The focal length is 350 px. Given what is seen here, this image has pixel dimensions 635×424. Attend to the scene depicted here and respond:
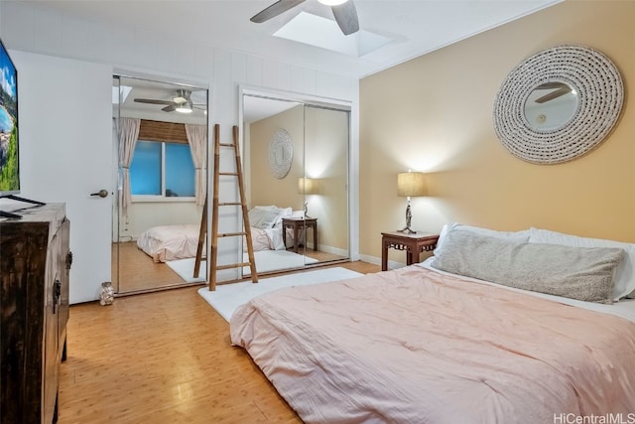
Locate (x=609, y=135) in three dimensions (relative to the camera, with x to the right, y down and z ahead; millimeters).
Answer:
(2081, -544, 2514)

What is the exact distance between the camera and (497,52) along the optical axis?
3176mm

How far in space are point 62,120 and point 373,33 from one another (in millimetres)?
2862

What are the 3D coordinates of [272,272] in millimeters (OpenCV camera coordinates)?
(-543, 727, 4242)

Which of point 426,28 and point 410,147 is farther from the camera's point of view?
point 410,147

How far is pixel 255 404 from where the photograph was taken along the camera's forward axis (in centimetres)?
168

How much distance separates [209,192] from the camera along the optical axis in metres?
3.75

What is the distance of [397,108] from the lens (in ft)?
13.8

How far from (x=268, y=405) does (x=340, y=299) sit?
2.17 feet

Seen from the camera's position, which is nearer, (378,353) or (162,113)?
(378,353)

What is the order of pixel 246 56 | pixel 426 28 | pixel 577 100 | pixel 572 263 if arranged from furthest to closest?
pixel 246 56 > pixel 426 28 > pixel 577 100 > pixel 572 263

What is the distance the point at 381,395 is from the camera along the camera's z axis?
1178mm

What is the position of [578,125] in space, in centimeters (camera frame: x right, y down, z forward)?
(194, -64, 262)

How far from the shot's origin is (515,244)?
2482 millimetres

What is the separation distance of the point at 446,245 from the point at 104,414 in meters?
2.42

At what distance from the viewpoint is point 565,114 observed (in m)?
2.69

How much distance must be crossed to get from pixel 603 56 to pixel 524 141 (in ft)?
2.44

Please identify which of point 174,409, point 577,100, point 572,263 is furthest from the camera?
point 577,100

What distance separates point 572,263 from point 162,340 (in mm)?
2660

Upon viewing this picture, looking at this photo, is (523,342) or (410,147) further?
(410,147)

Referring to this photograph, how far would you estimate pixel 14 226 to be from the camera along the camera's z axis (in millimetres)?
922

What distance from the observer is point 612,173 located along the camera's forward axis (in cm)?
252

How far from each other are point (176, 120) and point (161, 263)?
4.98ft
